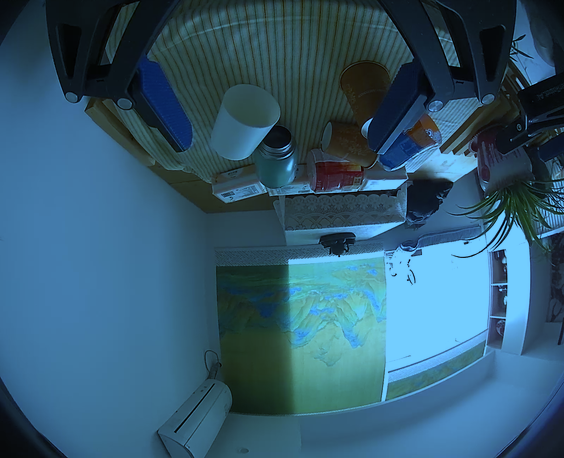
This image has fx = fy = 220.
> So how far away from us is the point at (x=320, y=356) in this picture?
1.55 meters
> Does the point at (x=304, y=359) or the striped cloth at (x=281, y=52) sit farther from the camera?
the point at (x=304, y=359)
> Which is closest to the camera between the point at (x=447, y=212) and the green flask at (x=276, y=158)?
the green flask at (x=276, y=158)
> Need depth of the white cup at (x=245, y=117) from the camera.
0.24 meters
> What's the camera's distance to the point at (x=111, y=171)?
0.72 meters
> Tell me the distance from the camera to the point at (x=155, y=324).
0.93 meters
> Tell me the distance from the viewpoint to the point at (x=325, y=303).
1.68 meters
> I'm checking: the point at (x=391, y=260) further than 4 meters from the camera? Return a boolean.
false
